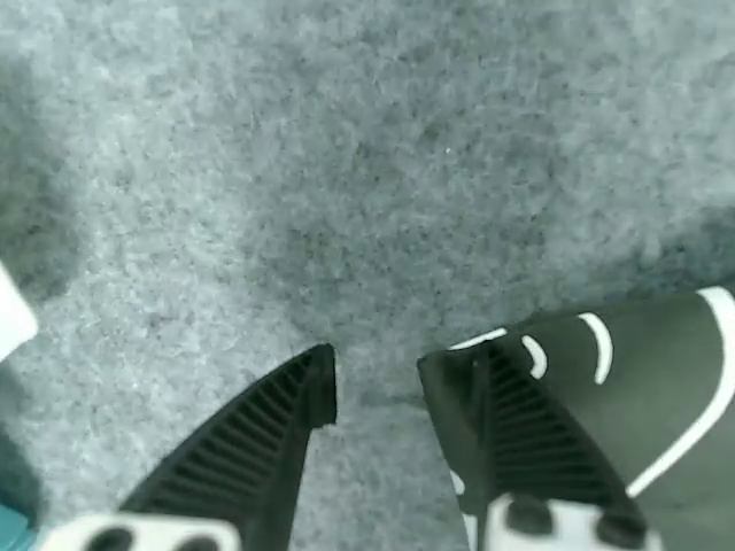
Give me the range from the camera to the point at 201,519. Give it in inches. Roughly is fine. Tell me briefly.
The depth of the point at 201,519 is 3 inches.
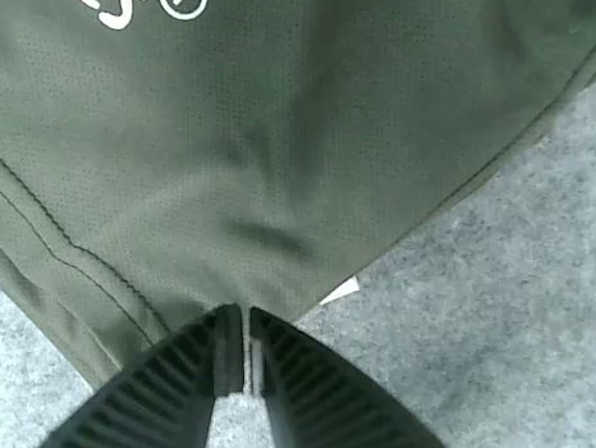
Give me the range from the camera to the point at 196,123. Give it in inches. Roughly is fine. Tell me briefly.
The depth of the point at 196,123 is 6 inches.
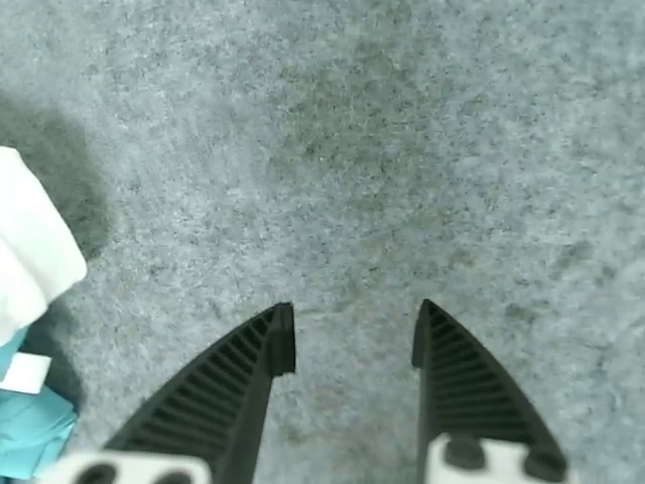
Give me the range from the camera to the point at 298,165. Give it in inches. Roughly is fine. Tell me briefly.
The depth of the point at 298,165 is 7 inches.
